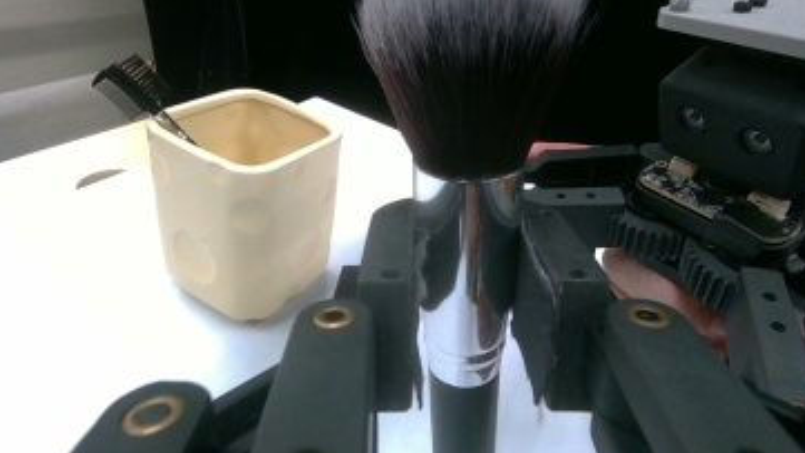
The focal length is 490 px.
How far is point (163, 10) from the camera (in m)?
1.170
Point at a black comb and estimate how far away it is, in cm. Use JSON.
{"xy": [132, 85], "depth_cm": 23.2}
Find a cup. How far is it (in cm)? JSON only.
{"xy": [244, 186], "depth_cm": 22.8}
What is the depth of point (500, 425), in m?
0.266
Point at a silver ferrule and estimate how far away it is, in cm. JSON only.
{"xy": [467, 215], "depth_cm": 8.2}
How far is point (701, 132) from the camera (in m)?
0.154
